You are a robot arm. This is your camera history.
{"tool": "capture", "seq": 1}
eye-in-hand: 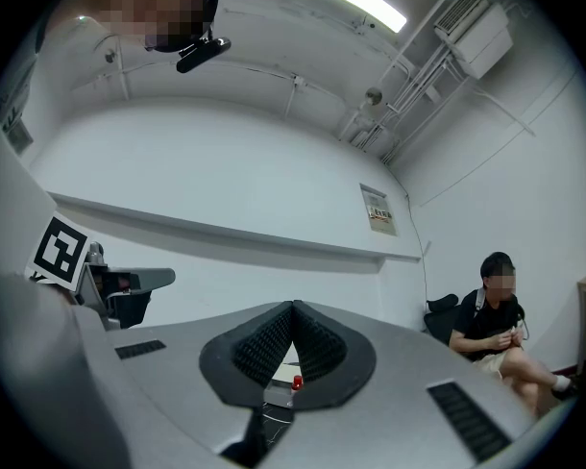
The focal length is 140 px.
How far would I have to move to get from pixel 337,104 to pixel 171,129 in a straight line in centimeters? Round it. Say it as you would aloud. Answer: one hundred eighty-two centimetres
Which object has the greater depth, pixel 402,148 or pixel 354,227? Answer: pixel 402,148
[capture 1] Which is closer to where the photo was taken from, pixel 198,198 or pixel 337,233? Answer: pixel 198,198
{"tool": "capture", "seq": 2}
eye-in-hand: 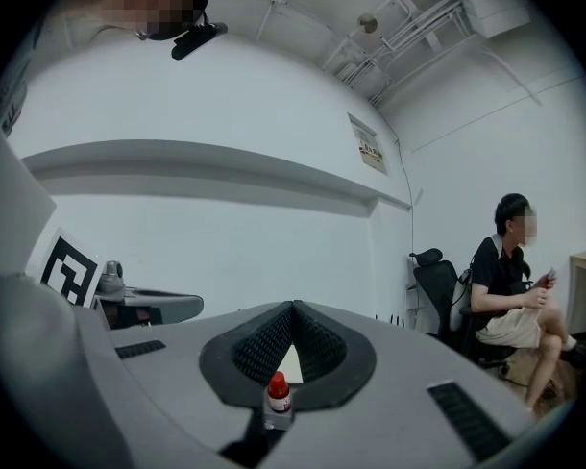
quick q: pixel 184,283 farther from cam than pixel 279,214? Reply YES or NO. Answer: NO
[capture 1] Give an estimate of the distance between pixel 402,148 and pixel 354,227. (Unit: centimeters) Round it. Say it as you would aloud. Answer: one hundred eighty-two centimetres
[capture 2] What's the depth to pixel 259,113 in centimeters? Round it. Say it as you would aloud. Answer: fifty-six centimetres
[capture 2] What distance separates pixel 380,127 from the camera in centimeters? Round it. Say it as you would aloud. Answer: one hundred thirty-four centimetres
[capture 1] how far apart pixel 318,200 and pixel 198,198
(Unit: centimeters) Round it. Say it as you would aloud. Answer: eighty-three centimetres
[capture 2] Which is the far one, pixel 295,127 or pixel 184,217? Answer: pixel 295,127
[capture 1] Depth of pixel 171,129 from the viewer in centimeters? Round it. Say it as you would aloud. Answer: eighty-seven centimetres
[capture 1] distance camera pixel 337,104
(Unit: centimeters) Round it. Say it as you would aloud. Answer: one hundred thirty-six centimetres
